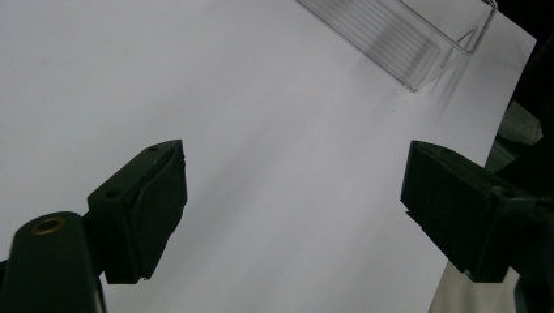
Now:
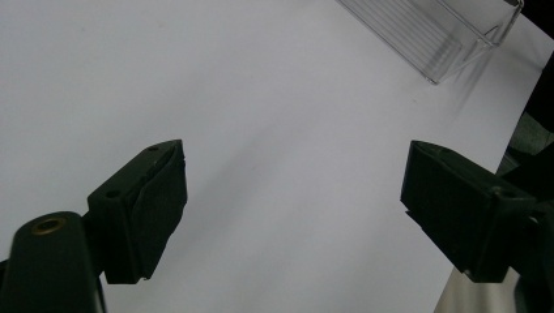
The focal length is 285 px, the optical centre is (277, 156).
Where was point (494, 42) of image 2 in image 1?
[468, 50]
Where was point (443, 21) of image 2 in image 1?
[420, 26]
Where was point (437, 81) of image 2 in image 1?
[415, 88]
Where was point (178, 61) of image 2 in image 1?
[148, 87]
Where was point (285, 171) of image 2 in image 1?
[263, 194]
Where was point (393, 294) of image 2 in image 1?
[379, 312]
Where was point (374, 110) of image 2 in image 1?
[352, 123]
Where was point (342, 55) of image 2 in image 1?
[318, 68]
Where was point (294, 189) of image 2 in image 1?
[273, 212]
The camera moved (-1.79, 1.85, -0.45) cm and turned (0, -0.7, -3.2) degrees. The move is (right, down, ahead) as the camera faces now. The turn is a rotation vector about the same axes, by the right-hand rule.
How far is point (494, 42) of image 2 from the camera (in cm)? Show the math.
Same point in image 1: (468, 50)
Lens distortion: small
With the camera's turn undone = (468, 50) rotated by (0, 0.7, 3.2) degrees = (479, 60)
Shift in y = 60 − 42 = 18 px
Pixels from centre = 60 − 156 = -96 px
Depth = (focal length × move down − pixels from centre × move ahead) / shift = (285 × 1.85 − (-96) × (-0.45)) / 18 = (527.25 − 43.2) / 18 = 484.05 / 18 = 26.9 cm
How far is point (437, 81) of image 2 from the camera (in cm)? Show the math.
Same point in image 1: (415, 88)
Lens distortion: small
With the camera's turn undone = (415, 88) rotated by (0, 0.7, 3.2) degrees = (423, 96)
Shift in y = 96 − 81 = 15 px
Pixels from centre = 96 − 156 = -60 px
Depth = (focal length × move down − pixels from centre × move ahead) / shift = (285 × 1.85 − (-60) × (-0.45)) / 15 = (527.25 − 27) / 15 = 500.25 / 15 = 33.4 cm
